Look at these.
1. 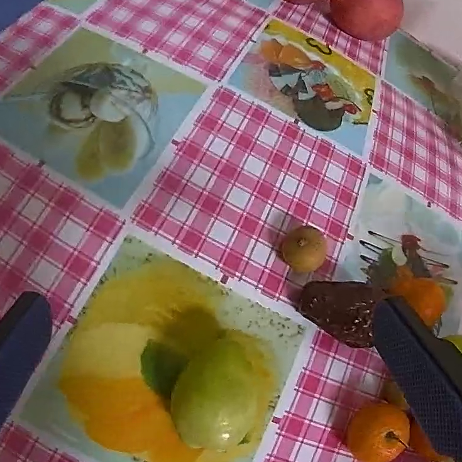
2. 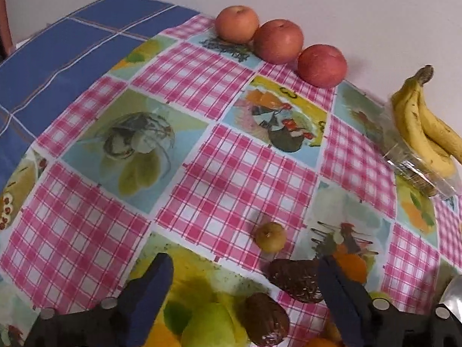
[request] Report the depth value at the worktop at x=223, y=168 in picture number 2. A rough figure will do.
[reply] About 22 cm.
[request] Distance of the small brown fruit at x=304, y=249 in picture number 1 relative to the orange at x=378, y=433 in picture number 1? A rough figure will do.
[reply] About 11 cm.
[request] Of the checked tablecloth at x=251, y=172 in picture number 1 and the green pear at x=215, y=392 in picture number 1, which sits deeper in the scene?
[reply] The checked tablecloth.
